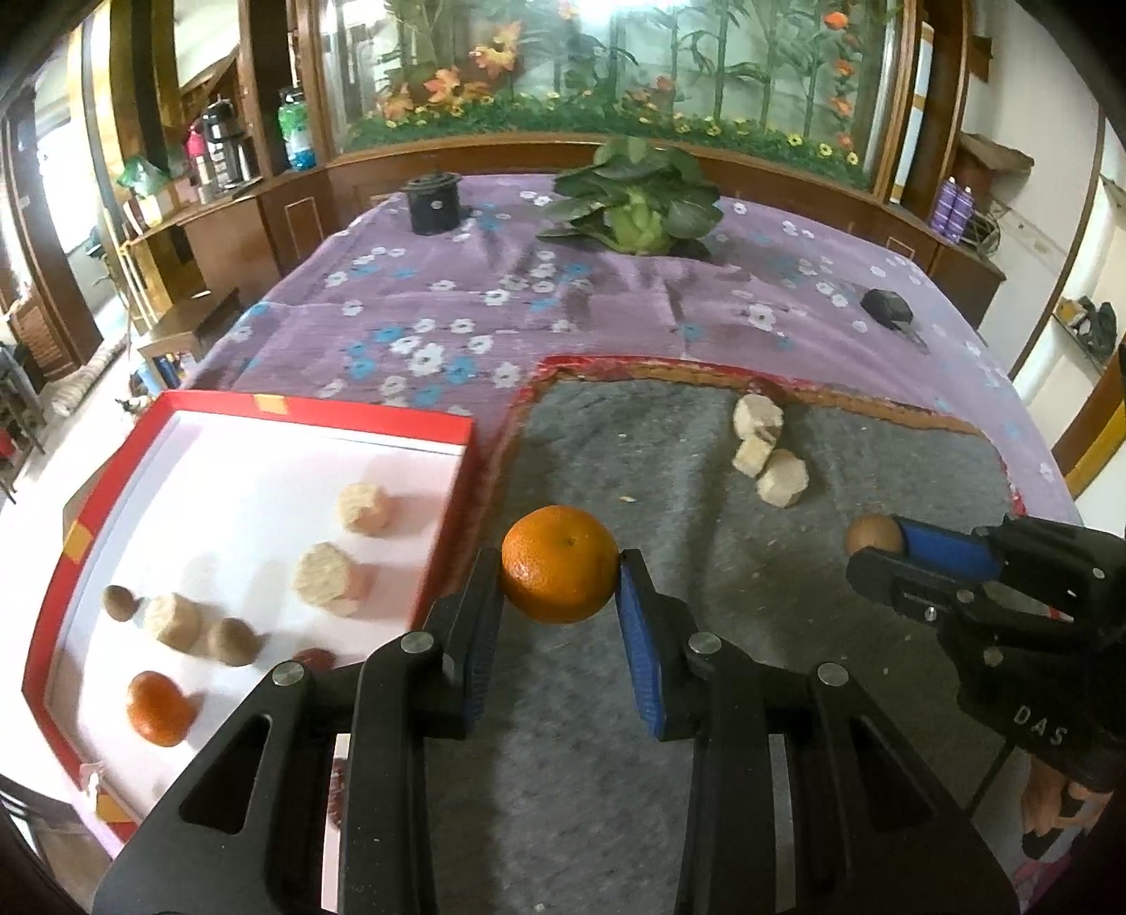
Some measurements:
Looking at the leafy green vegetable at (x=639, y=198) and the black cylinder, which would measure shorter in length if you took a ruler to it?
1: the black cylinder
2: the leafy green vegetable
-> 1: the black cylinder
in this photo, which way does the round brown fruit at (x=881, y=532) have to slide to end up at the leafy green vegetable: right or left?
1: left
2: right
-> 1: left
Holding the camera still, in which sideways direction must the red-rimmed white tray at (x=220, y=487) be moved to be centred in the image?
1: left
2: right
-> 2: right
To get to the leafy green vegetable, must the black cylinder move right or left in the picture?
1: left
2: right
-> 2: right
How do I get the orange at (x=557, y=554) to the location of the leafy green vegetable at (x=639, y=198)? Answer in camera directions: left/right, up/down, forward/back.
1: 7 cm right / 26 cm down / 23 cm forward
2: 7 cm right / 26 cm up / 23 cm forward
3: 7 cm left / 26 cm down / 23 cm forward
4: 7 cm left / 26 cm up / 23 cm forward
-> 2: 7 cm right / 26 cm up / 23 cm forward
does moving the leafy green vegetable to the round brown fruit at (x=881, y=532) mean bringing it closer to the camera or farther from the camera?
1: closer
2: farther
-> 1: closer
